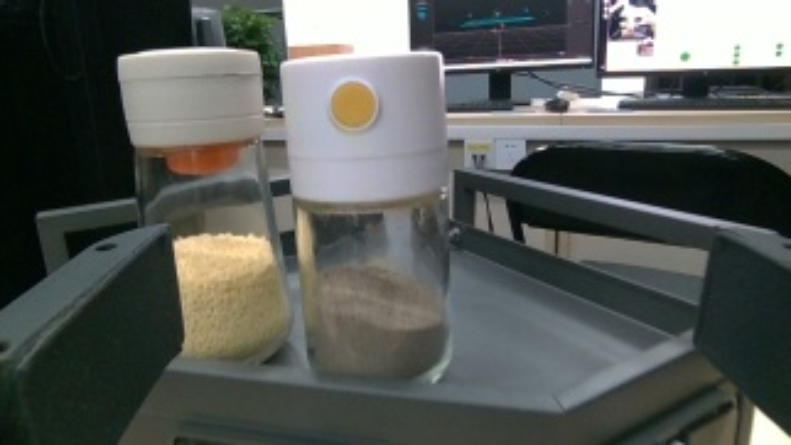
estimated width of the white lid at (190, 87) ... 3.8 centimeters
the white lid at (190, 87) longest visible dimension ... 5.8 centimeters
